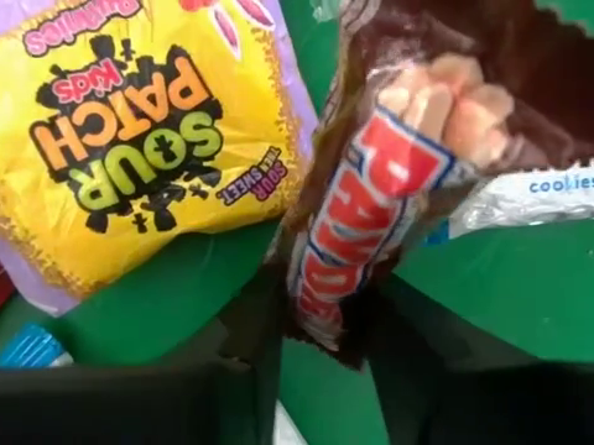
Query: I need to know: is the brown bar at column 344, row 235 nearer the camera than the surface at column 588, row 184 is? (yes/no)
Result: yes
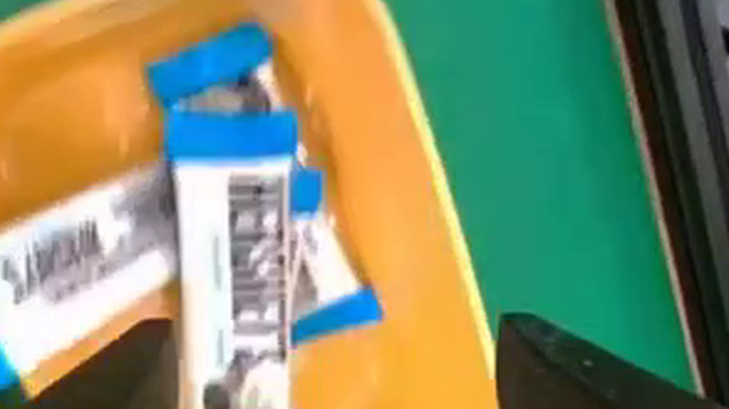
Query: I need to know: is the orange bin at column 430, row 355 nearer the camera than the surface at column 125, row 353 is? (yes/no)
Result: no
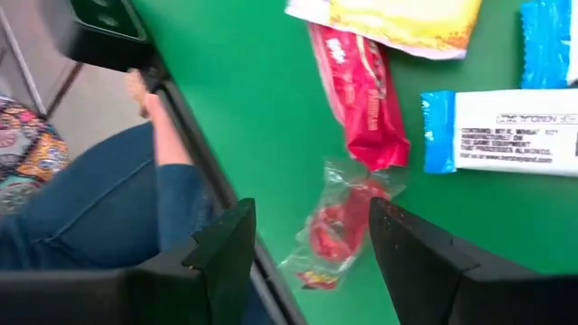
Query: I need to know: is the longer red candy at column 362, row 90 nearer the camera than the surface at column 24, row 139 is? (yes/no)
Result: yes
